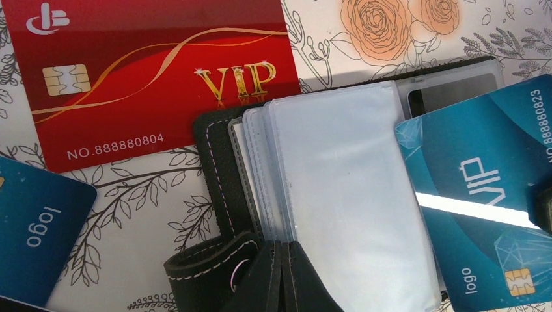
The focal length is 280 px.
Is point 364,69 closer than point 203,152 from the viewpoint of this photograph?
No

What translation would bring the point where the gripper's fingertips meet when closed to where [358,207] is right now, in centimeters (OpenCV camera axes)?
(2.8, -1.6, 0.7)

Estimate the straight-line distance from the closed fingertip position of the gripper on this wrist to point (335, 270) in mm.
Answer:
20

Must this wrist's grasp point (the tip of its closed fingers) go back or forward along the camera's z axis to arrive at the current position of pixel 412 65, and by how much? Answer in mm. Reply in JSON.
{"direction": "forward", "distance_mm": 36}

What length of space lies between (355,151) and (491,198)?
57mm

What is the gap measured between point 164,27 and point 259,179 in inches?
2.35

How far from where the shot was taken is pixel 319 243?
0.320ft

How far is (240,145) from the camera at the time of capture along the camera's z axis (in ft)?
0.303

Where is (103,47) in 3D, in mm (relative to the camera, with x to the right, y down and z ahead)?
(-54, -33, 86)

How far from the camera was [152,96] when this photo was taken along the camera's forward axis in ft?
0.298

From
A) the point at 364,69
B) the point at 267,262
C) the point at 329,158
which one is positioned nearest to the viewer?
the point at 267,262

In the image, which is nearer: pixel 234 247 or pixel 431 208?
pixel 234 247

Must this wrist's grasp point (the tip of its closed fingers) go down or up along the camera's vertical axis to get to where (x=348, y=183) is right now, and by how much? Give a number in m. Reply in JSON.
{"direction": "up", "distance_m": 0.024}

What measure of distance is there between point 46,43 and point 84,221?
0.053 metres

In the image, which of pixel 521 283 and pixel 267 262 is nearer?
pixel 267 262

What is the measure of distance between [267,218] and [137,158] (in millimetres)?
46

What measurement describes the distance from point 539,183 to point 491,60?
0.067 metres

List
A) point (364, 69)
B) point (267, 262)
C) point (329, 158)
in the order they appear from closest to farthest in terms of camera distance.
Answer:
point (267, 262) < point (329, 158) < point (364, 69)

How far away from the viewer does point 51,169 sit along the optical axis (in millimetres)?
81

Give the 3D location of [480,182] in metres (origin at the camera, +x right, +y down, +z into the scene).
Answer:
(0.077, 0.010, 0.106)

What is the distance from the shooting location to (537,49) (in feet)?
0.545

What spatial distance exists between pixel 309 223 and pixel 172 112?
0.195ft

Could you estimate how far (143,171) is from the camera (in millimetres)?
89

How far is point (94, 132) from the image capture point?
0.085 metres

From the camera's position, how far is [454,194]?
0.108 metres

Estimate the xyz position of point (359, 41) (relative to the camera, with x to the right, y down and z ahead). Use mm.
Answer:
(36, -49, 121)

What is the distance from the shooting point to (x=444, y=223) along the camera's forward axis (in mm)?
111
